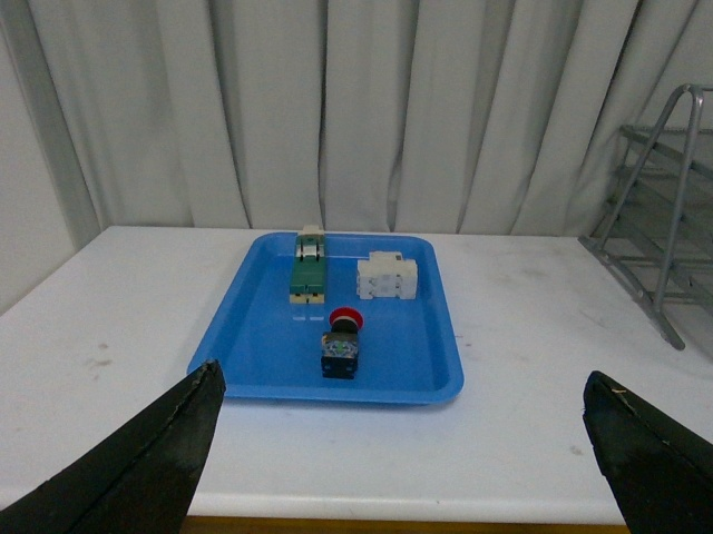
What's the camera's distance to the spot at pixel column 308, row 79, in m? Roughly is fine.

It's roughly 0.61 meters from the lens.

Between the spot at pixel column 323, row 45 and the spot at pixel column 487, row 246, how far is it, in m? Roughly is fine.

Around 0.39 meters, point to point.

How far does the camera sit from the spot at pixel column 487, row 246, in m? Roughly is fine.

The camera is 0.72 meters from the spot at pixel column 487, row 246.

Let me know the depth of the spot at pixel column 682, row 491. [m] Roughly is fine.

Roughly 0.07 meters from the viewpoint.

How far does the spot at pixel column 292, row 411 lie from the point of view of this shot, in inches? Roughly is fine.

About 17 inches.

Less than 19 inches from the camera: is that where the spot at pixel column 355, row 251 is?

No

